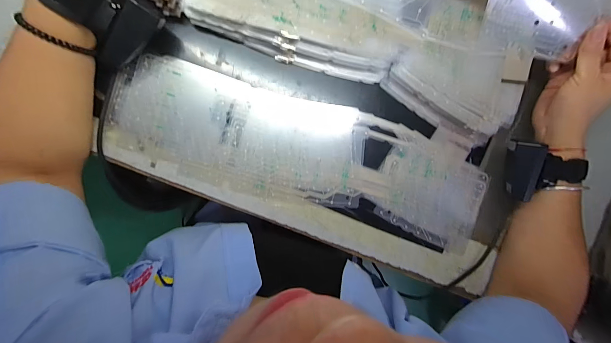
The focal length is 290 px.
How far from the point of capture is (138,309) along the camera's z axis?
19.9 centimetres

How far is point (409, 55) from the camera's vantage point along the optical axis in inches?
12.80

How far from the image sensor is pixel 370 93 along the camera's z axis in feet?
1.159

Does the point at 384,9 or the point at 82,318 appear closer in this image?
the point at 82,318

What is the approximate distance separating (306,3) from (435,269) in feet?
1.183

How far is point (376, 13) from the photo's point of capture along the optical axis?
0.313m

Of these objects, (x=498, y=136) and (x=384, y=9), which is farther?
(x=498, y=136)

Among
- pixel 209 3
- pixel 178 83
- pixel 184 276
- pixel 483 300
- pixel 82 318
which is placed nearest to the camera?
pixel 82 318

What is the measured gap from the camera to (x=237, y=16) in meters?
0.295

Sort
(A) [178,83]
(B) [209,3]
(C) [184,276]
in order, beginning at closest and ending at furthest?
(C) [184,276]
(B) [209,3]
(A) [178,83]

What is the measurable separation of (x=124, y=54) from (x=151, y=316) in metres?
0.249

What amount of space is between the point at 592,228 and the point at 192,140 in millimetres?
533

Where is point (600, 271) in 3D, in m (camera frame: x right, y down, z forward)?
(0.374, 0.127, 0.364)

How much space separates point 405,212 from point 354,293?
119 mm

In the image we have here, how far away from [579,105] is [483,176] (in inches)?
4.76

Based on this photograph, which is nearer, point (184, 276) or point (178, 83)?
point (184, 276)

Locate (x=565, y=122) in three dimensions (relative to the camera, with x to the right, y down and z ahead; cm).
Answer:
(29.6, -5.5, 32.6)

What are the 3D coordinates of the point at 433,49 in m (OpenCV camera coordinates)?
(0.144, -0.138, 0.323)

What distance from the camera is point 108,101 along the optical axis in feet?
1.032

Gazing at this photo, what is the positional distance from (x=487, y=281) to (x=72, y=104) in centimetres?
53.0

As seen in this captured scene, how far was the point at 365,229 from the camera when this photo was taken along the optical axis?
36.2cm

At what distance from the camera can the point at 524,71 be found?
335mm

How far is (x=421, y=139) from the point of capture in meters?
0.360
